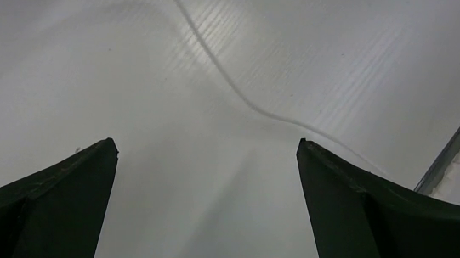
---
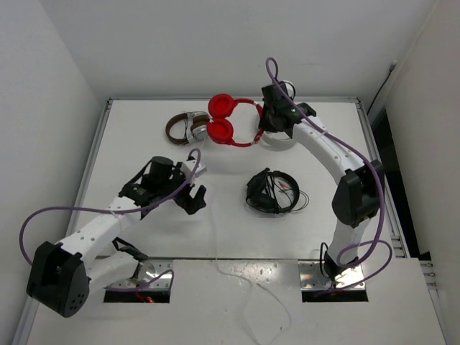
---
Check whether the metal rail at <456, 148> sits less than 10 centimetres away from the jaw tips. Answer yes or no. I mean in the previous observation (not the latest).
no

